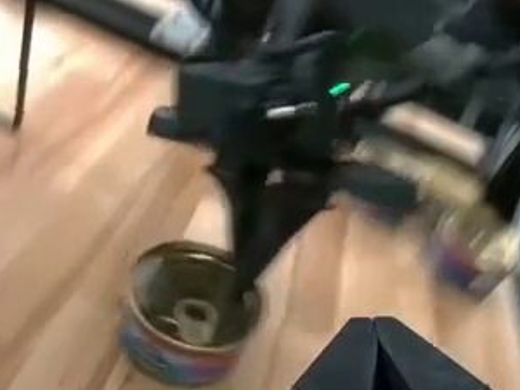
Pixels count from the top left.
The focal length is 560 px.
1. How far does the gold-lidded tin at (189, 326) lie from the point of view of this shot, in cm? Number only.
33.8
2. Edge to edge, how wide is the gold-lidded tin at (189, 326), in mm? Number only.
76
